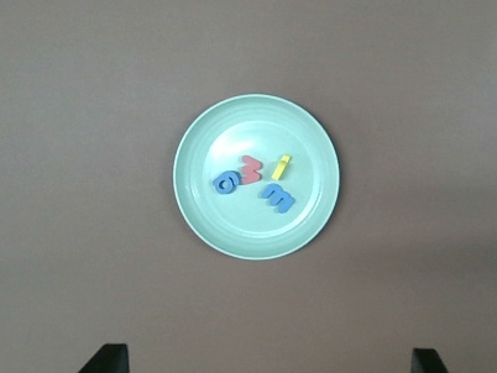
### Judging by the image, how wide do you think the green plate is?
around 7.9 inches

